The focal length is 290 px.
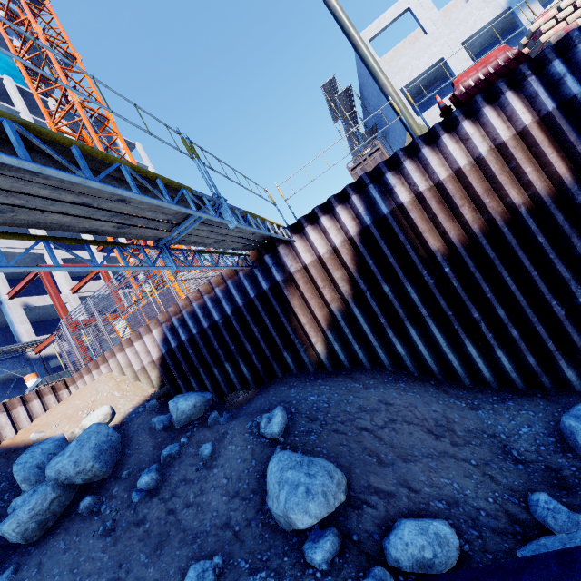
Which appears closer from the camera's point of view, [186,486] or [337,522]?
[337,522]

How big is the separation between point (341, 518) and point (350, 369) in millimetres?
3957

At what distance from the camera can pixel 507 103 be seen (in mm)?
6688

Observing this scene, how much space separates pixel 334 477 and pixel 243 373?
17.4ft

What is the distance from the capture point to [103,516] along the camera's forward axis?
600 centimetres

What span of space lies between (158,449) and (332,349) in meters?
5.26

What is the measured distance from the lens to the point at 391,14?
18719 millimetres

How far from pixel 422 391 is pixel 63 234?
33691 mm

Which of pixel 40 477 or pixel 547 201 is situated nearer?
pixel 547 201

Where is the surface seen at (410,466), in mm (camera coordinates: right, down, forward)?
(2264, 3307, 5469)

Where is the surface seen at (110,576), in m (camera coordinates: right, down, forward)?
(-3.07, 4.86, 4.94)

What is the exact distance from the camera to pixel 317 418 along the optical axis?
6.76 m

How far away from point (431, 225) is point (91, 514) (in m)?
10.2

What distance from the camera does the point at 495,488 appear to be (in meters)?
5.14

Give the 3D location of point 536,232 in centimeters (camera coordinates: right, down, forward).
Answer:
(565, -133, 668)

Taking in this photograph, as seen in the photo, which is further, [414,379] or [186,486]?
[414,379]

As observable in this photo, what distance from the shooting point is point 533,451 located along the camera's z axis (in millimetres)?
5707

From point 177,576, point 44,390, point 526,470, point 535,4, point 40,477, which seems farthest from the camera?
point 535,4

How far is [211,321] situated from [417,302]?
6323 millimetres

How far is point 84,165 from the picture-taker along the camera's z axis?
2.56 metres

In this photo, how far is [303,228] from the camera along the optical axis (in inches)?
329

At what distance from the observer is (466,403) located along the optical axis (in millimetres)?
6844

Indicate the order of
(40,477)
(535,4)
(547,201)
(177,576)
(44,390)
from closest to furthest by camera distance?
(177,576) < (547,201) < (40,477) < (44,390) < (535,4)
